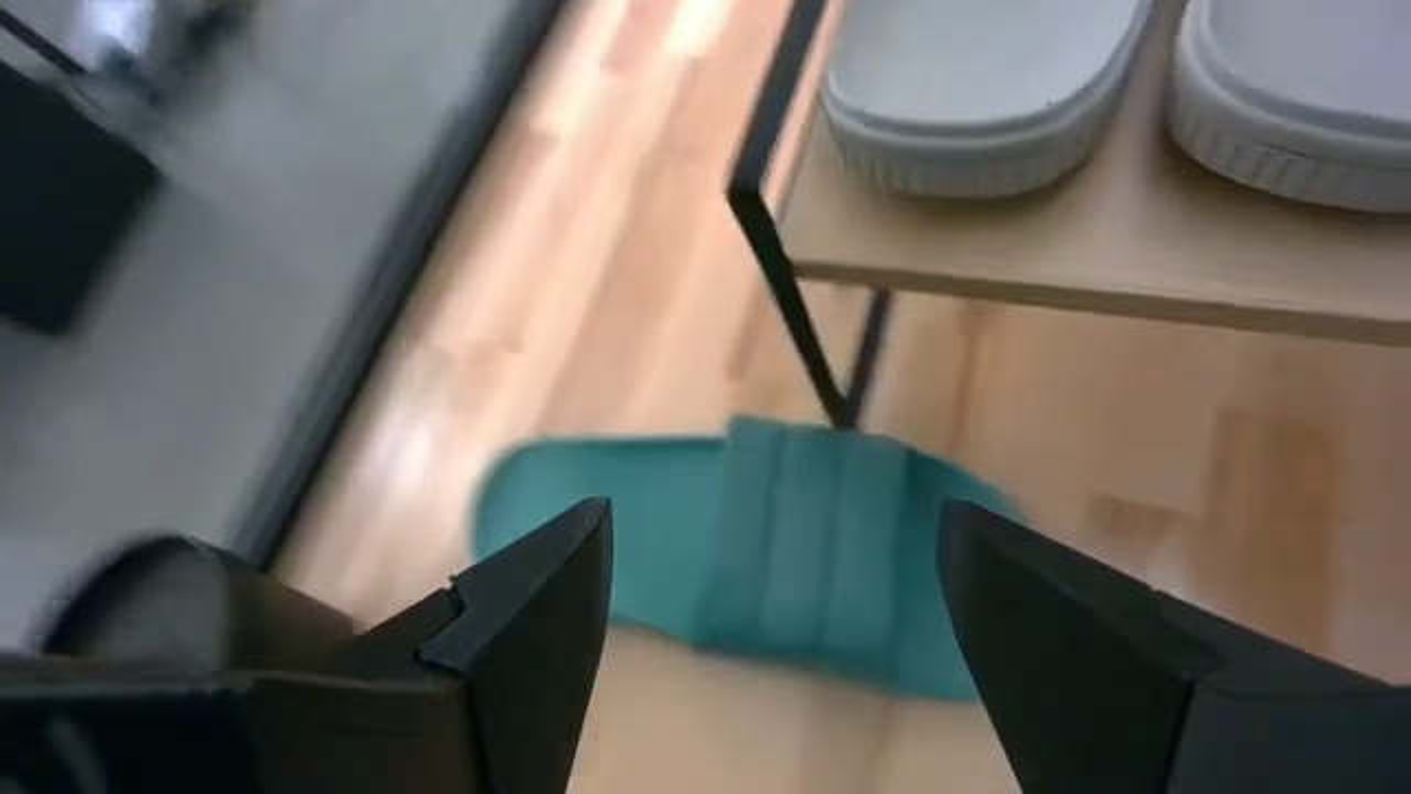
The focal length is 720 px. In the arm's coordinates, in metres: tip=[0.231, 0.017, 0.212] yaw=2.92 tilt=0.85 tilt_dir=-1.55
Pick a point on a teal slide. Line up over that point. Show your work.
Teal slide: pixel (777, 517)
Where the gripper would land: (869, 669)
Error right in the picture ≈ -0.029 m
Error up in the picture ≈ 0.057 m
Picture right, in the arm's axes = (cos(yaw), sin(yaw)) = (cos(2.92), sin(2.92)) = (-0.976, 0.220)
Picture up, in the arm's axes = (-sin(yaw), cos(yaw)) = (-0.220, -0.976)
Move = error right × picture right + error up × picture up = -0.029 × (-0.976, 0.220) + 0.057 × (-0.220, -0.976) = (0.016, -0.062) m
New position = tip + move = (0.231, 0.017) + (0.016, -0.062) = (0.247, -0.045) m
Distance to move = √(0.016² + (-0.062)²) = 0.064 m
Already lined up (within 0.02 m)? 0.064 ≥ 0.02, so no
